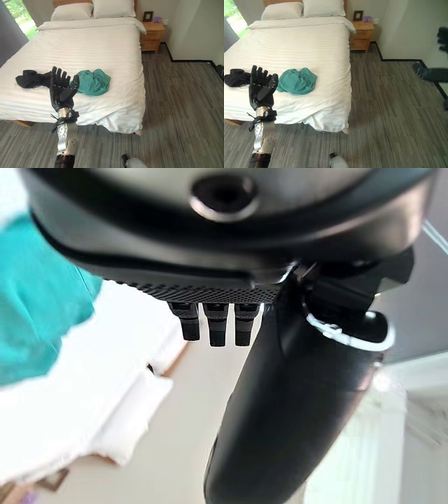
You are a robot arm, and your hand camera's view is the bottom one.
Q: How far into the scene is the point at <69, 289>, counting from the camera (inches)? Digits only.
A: 10.9
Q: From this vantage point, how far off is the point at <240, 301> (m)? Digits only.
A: 0.092
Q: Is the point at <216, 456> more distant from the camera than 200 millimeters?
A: No.
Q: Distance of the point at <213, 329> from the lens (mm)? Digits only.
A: 169
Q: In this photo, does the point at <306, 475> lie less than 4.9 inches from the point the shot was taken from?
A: Yes.
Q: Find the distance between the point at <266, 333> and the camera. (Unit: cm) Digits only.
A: 6.3
